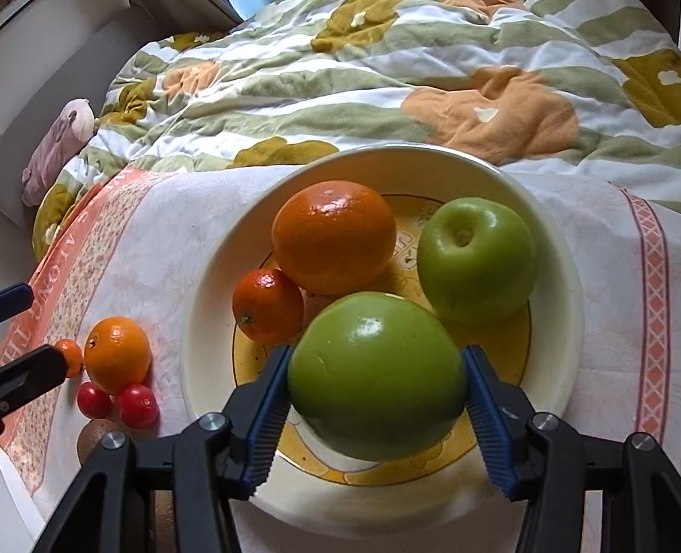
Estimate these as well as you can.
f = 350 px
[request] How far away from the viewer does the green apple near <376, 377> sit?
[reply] Close to 9.0 centimeters.
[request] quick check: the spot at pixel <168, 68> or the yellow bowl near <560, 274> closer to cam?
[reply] Pretty sure it's the yellow bowl near <560, 274>.
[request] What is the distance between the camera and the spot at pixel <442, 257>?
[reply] Estimated at 13.0 centimeters.
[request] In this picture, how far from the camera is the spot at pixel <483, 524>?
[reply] The camera is 11.7 centimeters from the spot at pixel <483, 524>.
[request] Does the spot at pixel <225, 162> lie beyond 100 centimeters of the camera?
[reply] no
